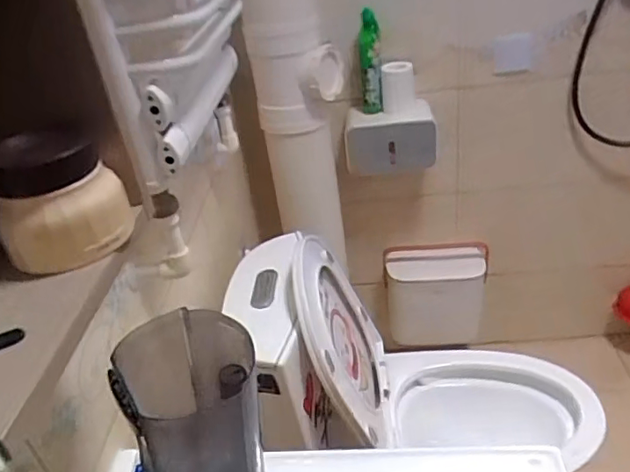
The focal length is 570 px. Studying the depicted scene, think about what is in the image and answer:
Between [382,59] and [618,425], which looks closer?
[382,59]

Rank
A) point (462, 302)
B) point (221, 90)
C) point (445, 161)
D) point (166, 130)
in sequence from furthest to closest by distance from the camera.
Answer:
point (462, 302) > point (445, 161) > point (221, 90) > point (166, 130)

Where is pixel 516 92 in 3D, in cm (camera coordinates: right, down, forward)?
(50.0, -35.7, 142.6)

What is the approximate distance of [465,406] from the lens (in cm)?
131.9

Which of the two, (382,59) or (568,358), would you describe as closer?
(382,59)

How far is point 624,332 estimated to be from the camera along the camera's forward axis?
1.76m

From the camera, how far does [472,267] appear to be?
1.60 metres

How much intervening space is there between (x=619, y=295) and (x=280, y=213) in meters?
1.05

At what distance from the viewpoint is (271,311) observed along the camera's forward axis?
99.4 cm

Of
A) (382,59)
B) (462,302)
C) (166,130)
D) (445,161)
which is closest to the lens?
(166,130)

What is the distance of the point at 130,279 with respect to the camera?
725mm

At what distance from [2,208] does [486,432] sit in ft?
3.97

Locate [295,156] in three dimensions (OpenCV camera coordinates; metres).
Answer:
(-0.046, -0.191, 1.370)

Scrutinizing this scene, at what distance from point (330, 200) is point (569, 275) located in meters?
0.77

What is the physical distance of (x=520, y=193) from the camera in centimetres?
159.0

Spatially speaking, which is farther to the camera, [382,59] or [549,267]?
[549,267]

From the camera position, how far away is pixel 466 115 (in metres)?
1.45

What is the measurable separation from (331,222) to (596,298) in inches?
33.61

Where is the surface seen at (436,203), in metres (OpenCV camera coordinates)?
(0.333, -0.088, 1.573)

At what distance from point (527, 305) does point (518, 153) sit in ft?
1.62

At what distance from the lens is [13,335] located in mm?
325

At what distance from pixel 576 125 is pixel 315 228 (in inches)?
27.54

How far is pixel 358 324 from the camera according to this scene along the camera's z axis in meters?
1.23
